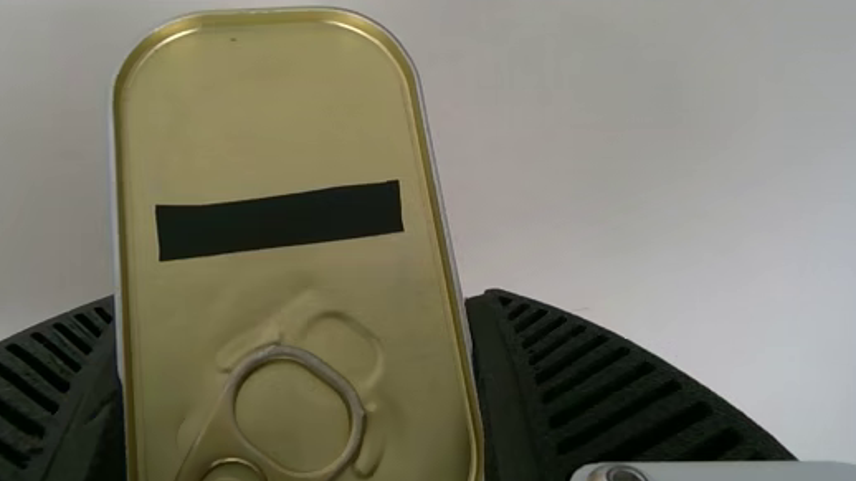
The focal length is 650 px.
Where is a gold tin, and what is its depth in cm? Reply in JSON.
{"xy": [303, 425], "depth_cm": 10.2}
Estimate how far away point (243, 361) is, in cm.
10.2
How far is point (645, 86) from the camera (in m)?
0.252
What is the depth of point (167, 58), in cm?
11.0
